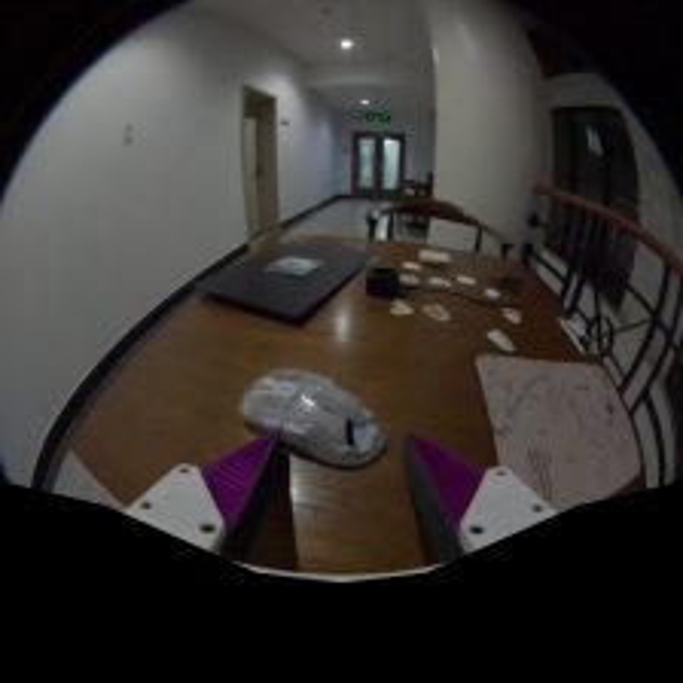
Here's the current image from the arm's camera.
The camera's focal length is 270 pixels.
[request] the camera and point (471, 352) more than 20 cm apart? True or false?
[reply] True.
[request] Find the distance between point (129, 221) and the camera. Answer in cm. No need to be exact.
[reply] Roughly 119 cm.
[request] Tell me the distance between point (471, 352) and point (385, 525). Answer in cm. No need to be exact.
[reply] Roughly 23 cm.
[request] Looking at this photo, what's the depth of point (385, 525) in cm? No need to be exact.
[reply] Roughly 15 cm.
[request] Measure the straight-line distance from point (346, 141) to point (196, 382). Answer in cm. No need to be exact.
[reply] Roughly 718 cm.
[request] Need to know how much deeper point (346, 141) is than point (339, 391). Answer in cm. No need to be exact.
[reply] Roughly 513 cm.
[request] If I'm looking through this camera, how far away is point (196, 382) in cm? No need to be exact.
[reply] Roughly 26 cm.
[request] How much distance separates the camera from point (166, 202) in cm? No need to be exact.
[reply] Roughly 149 cm.
